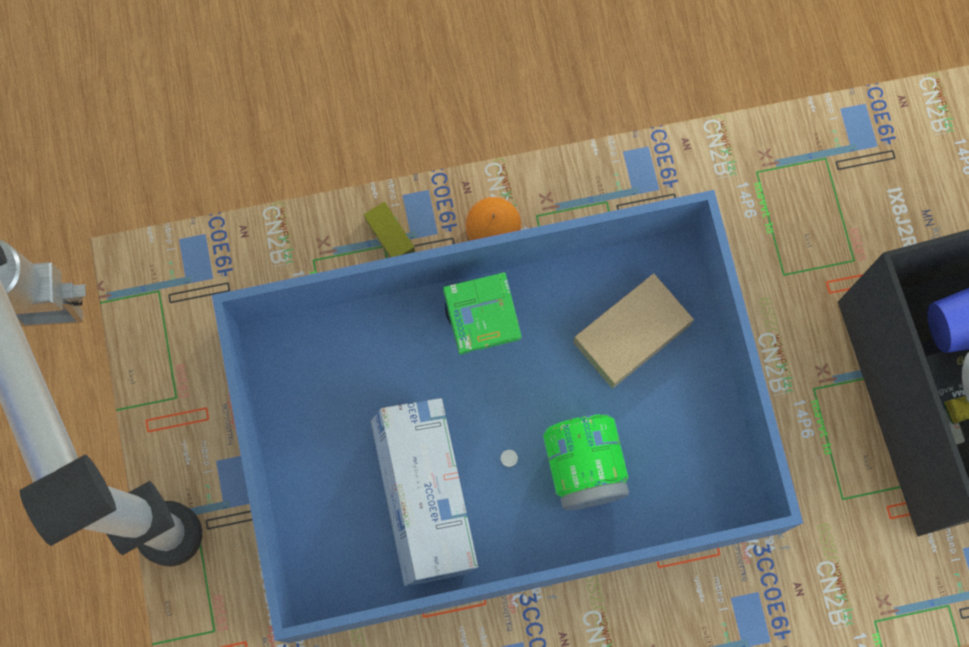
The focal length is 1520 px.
<question>How far apart, point to point, are the point at (292, 316) and the jar at (587, 461)?</question>
<answer>approx. 0.41 metres</answer>
<question>What is the depth value of the jar at (587, 461)?</question>
<answer>approx. 1.74 metres</answer>
<question>Roughly how far is the block at (388, 231) from the box at (423, 492) in the actual scene?</question>
<answer>approx. 0.34 metres</answer>
<question>distance from the coin at (509, 458) to the point at (425, 163)?</question>
<answer>approx. 1.04 metres</answer>
<question>Please tell me the depth of the point at (292, 316) as seen from the camera.</question>
<answer>approx. 1.87 metres</answer>
<question>Give me the range from the camera to the coin at (509, 458).</question>
<answer>approx. 1.82 metres</answer>
<question>farther from camera: the point at (425, 163) or the box at (423, 492)?</question>
<answer>the point at (425, 163)</answer>
